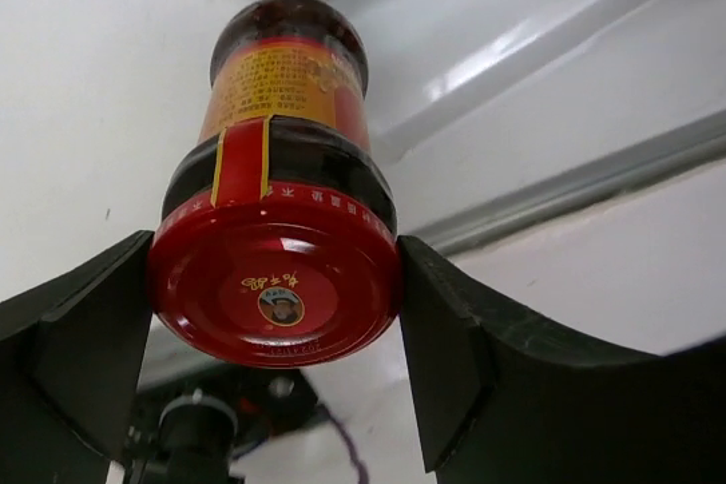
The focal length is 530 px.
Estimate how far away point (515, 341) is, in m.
0.073
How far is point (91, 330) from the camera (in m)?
0.097
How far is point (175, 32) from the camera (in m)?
0.320
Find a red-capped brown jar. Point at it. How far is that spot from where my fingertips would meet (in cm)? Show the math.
Where the fingertips would meet: at (275, 246), depth: about 14.9 cm
Red-capped brown jar: at (276, 261), depth: about 12.5 cm
Ahead = object depth - fingertip depth = 12.5 - 14.9 = -2.4 cm
Right of the fingertips: about 0.1 cm
Down from the fingertips: about 0.1 cm
Total distance = sqrt(ahead^2 + right^2 + down^2) = sqrt((-2.4)^2 + 0.1^2 + 0.1^2) = 2.4 cm
